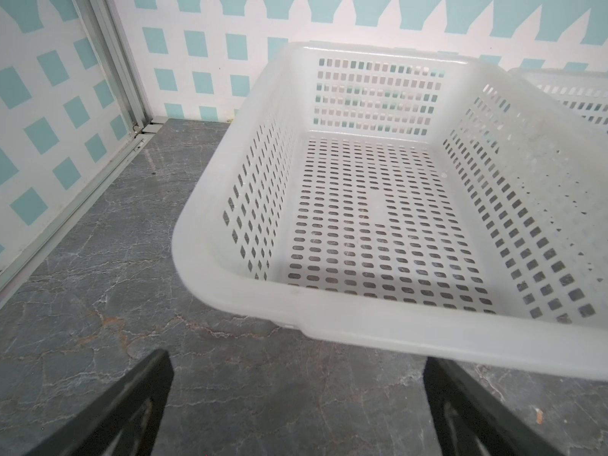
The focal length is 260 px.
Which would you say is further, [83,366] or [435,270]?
[435,270]

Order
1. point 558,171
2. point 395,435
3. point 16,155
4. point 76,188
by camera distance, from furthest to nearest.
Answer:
point 76,188, point 16,155, point 558,171, point 395,435

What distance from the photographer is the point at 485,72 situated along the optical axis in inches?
11.72

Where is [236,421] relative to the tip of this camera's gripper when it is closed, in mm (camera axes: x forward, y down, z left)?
(59, 61, 38)

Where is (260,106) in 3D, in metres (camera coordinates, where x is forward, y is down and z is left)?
(0.208, -0.094, 0.037)

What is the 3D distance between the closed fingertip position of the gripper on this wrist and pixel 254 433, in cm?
9.0

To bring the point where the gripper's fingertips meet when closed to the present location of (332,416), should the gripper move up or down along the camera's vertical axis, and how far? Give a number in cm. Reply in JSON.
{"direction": "down", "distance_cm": 6.1}

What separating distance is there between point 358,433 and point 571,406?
0.480 feet

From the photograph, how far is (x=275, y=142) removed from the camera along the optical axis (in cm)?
24.1

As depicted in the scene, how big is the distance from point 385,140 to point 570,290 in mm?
264

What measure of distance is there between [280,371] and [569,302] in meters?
0.193

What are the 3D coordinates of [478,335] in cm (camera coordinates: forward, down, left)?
(9.0, 3.4, -5.9)

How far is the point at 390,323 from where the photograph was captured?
8.9cm

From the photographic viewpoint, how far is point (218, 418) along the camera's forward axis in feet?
0.510

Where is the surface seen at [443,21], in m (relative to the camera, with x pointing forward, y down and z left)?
(0.333, -0.255, -0.182)

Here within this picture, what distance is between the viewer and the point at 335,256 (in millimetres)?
234

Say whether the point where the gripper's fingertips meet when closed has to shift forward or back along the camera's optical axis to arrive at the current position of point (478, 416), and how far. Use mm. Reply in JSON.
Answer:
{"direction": "back", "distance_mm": 25}

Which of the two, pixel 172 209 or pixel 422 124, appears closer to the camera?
pixel 172 209

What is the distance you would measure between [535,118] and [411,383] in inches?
9.14

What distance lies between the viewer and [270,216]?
217 mm

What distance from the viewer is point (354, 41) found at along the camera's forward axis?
35.0cm

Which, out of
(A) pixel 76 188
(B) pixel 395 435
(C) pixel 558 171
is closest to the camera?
(B) pixel 395 435

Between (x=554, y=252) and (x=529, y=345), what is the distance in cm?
14.4

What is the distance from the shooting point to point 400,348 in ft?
0.286

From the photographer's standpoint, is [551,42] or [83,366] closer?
[83,366]

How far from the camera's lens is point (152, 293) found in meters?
0.202

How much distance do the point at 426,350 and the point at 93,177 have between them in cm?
44.4
